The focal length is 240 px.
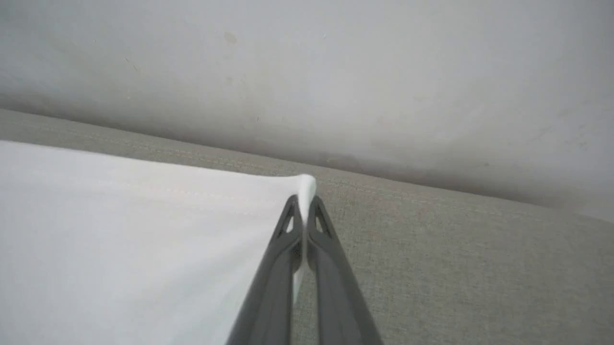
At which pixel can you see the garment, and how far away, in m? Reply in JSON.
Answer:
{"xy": [134, 230], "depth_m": 0.197}

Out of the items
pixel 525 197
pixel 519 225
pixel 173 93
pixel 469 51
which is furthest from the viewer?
pixel 525 197

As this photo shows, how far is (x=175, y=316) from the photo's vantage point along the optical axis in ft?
0.519

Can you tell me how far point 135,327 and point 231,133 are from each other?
0.217 metres

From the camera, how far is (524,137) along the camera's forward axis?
0.217 m

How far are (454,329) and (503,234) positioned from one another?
0.094m

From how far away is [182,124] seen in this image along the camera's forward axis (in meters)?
0.305

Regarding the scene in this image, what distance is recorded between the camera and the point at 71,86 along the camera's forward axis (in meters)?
0.269

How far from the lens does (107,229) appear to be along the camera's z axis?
19.9cm

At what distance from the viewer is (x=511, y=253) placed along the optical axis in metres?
0.183

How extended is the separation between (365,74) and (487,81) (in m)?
0.089

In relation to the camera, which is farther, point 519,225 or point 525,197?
point 525,197

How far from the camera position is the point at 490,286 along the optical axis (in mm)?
168

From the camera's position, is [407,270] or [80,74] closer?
[407,270]

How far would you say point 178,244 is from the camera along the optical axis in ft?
0.613

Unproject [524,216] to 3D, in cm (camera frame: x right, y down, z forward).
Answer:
(19.9, 3.9, 20.7)

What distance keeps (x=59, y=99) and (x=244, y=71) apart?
28.8cm

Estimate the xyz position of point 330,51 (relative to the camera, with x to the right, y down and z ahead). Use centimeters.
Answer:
(1.9, -9.0, 17.3)
